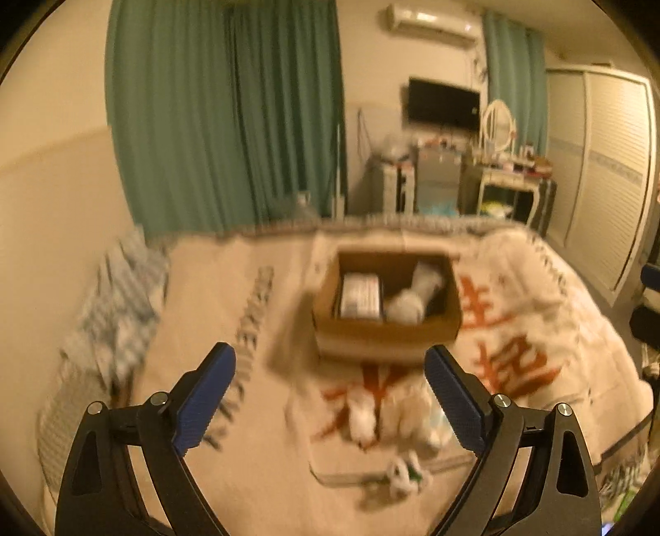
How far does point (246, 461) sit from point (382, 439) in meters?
0.184

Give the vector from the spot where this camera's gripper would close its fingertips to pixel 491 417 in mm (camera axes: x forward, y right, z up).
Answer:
(-71, 53, -10)

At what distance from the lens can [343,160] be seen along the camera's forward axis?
208.8 cm

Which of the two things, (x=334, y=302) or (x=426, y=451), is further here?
(x=334, y=302)

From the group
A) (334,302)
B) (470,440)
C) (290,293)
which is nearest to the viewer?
(470,440)

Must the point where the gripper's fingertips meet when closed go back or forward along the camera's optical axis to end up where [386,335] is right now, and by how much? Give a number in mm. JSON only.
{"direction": "forward", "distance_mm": 192}

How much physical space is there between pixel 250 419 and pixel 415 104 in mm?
2366

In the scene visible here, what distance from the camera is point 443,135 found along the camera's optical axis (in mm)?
1864

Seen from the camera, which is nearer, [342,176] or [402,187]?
[402,187]

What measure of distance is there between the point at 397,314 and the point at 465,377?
328 millimetres

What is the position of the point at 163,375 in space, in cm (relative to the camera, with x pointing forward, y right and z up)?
(29.4, -23.8, -14.3)

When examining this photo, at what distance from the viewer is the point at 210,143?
4.512 ft

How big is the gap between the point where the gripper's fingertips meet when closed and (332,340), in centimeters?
23.1

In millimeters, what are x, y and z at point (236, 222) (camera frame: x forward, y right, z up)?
(1863, -711, 429)

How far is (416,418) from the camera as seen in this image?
257 millimetres

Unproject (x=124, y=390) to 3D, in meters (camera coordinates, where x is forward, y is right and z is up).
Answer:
(0.296, -0.345, -0.192)

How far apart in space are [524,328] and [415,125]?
6.856 feet

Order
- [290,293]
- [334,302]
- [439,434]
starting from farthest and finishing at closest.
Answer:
[290,293] → [334,302] → [439,434]

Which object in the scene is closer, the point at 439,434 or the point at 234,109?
the point at 439,434

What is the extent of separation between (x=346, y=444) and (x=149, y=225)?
1110mm

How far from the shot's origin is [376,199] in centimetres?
202.6

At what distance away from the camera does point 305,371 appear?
0.397 metres

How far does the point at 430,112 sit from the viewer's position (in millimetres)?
1752

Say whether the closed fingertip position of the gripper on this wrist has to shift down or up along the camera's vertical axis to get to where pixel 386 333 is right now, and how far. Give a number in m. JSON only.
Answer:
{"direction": "down", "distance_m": 0.039}

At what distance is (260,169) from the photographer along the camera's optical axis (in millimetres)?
2110

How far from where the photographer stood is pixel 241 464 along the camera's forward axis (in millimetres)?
254

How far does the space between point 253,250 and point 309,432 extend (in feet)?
1.643
